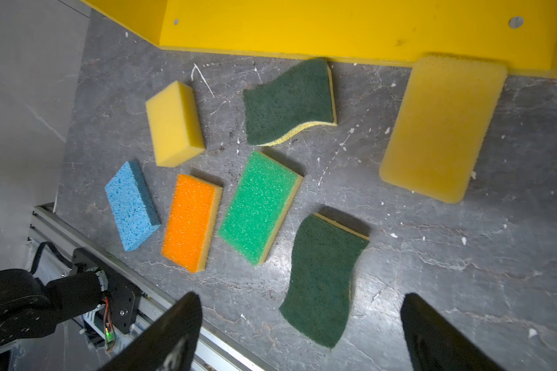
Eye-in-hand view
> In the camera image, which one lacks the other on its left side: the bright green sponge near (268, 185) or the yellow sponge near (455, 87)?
the bright green sponge
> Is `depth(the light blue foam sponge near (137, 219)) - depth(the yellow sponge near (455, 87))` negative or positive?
positive
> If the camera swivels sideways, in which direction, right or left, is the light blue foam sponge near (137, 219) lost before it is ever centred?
right
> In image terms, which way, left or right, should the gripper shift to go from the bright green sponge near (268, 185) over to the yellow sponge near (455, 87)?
right
